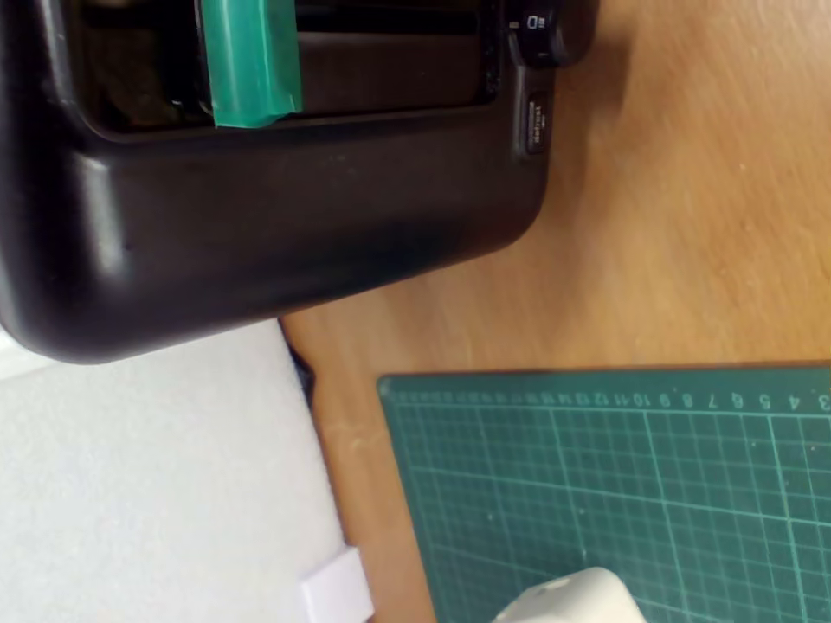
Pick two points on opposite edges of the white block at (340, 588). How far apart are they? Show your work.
True size ≈ 6.5 cm
Edges: (305, 597), (366, 582)
Apparent size = √((366 − 305)² + (597 − 582)²) = 63 px
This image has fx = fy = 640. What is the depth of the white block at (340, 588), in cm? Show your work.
Distance = focal length × true size / apparent size = 640 × 6.5 / 63 = 66.0 cm
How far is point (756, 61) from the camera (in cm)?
30.6
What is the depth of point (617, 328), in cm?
39.5
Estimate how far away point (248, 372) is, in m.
0.627
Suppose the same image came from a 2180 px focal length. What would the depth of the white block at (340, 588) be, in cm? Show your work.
Distance = focal length × true size / apparent size = 2180 × 6.5 / 63 = 224.9 cm
